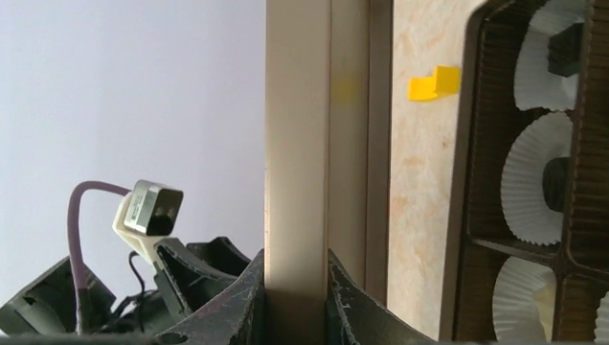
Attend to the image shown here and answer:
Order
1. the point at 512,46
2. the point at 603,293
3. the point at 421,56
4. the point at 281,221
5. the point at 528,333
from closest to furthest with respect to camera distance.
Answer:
the point at 281,221 → the point at 603,293 → the point at 528,333 → the point at 512,46 → the point at 421,56

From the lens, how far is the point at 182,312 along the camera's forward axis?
28.4cm

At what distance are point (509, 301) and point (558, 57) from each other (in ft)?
0.524

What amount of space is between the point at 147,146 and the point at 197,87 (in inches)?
4.95

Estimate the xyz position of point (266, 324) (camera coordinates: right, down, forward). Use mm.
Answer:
(-9, 37, 100)

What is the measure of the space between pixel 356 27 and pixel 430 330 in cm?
34.6

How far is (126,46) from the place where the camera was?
2.223 ft

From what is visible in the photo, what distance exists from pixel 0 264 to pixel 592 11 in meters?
0.802

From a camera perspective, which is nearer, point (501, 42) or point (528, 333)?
point (528, 333)

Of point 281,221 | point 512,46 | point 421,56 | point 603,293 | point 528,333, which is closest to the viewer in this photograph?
point 281,221

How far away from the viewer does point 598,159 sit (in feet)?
0.640

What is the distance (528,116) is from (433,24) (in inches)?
9.88

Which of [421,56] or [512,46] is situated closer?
[512,46]

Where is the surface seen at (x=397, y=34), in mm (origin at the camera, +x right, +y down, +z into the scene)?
(137, -200, 616)

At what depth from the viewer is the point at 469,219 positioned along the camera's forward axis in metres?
0.285

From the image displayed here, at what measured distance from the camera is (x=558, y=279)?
0.198 metres

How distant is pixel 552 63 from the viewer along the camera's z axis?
0.858 feet

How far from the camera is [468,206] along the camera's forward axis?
288 millimetres

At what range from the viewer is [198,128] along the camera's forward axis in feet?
2.275

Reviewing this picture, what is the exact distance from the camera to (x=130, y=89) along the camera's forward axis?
2.226 feet

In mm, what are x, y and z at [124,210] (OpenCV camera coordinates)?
(-142, 30, 327)

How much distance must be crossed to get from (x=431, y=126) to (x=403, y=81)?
124 mm

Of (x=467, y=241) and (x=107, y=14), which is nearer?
(x=467, y=241)
